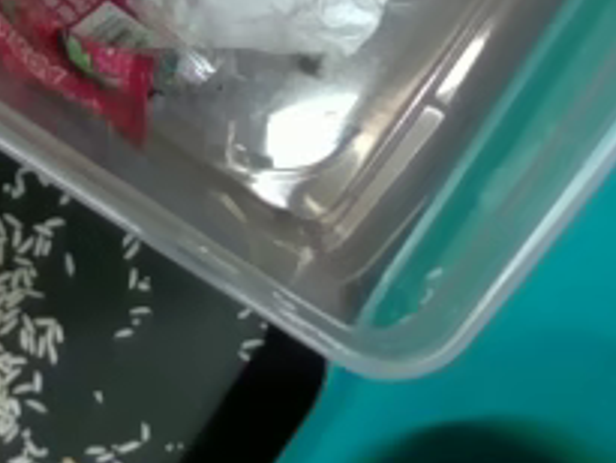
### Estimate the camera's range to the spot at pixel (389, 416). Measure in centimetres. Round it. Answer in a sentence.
The spot at pixel (389, 416) appears at a camera distance of 32cm.

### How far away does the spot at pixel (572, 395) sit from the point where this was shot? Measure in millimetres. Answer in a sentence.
The estimated depth of the spot at pixel (572, 395) from the camera is 325mm.

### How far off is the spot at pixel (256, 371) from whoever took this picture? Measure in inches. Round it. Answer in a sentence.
Along the camera's viewing axis, the spot at pixel (256, 371) is 12in out.

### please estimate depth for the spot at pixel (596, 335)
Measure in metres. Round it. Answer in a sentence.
The spot at pixel (596, 335) has a depth from the camera of 0.32m.

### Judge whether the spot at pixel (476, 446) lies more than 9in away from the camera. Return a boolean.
True

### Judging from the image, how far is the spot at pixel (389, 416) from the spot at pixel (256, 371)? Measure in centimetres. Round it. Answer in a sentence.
The Euclidean distance from the spot at pixel (389, 416) to the spot at pixel (256, 371) measures 4cm.

